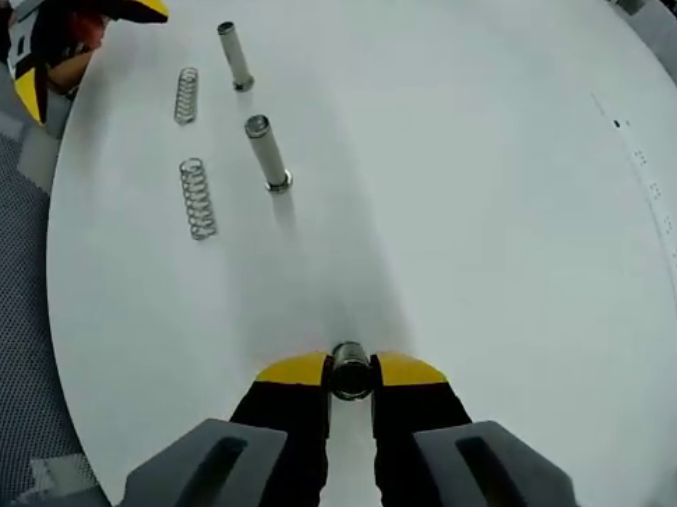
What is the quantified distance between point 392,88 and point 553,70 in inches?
8.24

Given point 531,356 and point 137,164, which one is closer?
point 531,356

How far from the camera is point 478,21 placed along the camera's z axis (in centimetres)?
22.4

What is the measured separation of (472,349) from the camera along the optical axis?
0.497 feet

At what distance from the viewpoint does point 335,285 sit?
160 millimetres

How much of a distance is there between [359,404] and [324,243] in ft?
0.300

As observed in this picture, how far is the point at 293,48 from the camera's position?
0.666 feet

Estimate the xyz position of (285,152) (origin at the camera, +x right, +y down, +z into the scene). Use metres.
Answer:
(-0.034, -0.063, 0.178)

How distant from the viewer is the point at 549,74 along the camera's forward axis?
20.9cm

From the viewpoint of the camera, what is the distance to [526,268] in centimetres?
16.2

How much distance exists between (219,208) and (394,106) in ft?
0.450

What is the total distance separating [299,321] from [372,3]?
0.306m

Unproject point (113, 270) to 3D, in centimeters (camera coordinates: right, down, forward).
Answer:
(-15.2, 1.6, 15.8)

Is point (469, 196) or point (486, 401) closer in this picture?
point (486, 401)

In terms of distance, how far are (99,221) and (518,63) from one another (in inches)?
15.64

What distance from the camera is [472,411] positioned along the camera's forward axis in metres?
0.143

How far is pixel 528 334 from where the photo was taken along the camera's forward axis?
15.3 centimetres

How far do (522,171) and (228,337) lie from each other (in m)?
0.223

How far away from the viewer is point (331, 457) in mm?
137

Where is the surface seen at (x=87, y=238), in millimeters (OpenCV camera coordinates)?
(-189, -6, 163)

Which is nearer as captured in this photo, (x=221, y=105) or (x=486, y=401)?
(x=486, y=401)
